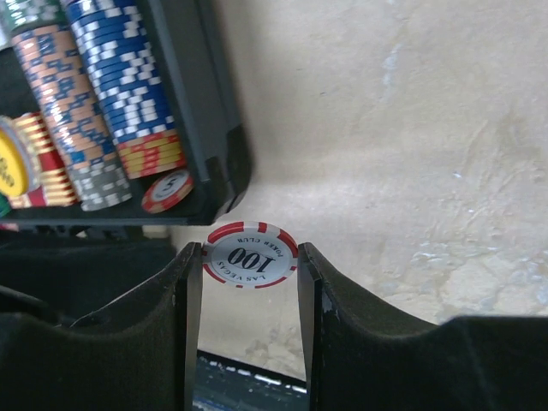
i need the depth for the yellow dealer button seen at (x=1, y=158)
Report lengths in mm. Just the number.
241
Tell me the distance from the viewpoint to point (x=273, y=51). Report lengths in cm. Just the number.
20.6
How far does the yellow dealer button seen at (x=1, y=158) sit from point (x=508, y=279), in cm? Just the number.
31.8
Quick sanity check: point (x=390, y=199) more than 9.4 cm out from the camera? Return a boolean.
True
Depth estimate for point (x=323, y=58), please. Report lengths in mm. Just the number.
196
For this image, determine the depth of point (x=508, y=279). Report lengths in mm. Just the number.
199
